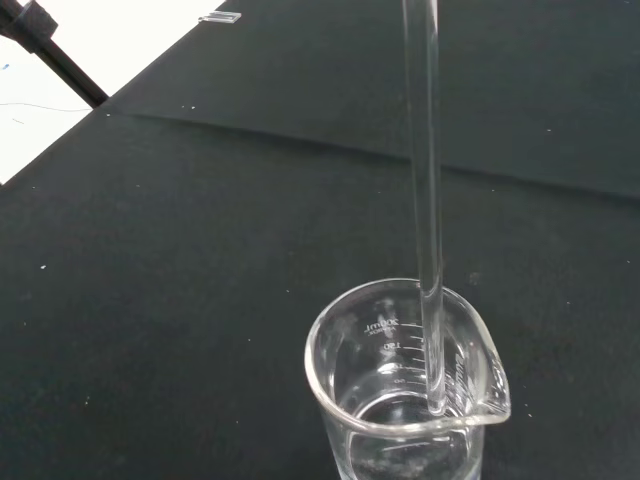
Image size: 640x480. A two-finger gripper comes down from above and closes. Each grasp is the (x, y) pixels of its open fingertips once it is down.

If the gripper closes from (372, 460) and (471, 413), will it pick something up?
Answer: No

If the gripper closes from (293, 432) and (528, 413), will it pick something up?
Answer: Yes

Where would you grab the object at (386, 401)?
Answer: [[290, 399], [522, 380]]

